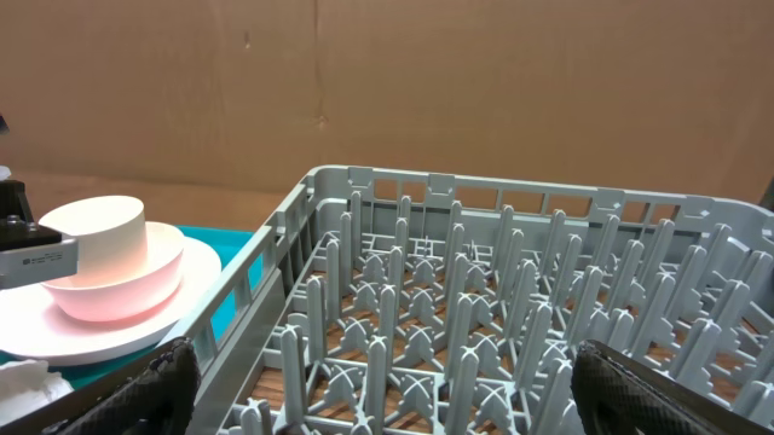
L/R offset to the dish rack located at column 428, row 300 from the tips?
a: 0.040 m to the right
b: 0.040 m to the left
a
how far from the teal tray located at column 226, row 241 are the gripper tips right now
a: 0.431 m
b: 0.214 m
c: 0.052 m
d: 0.106 m
a
how far forward must the claw go to be level with the dish rack
a: 0.224 m
b: 0.105 m
a
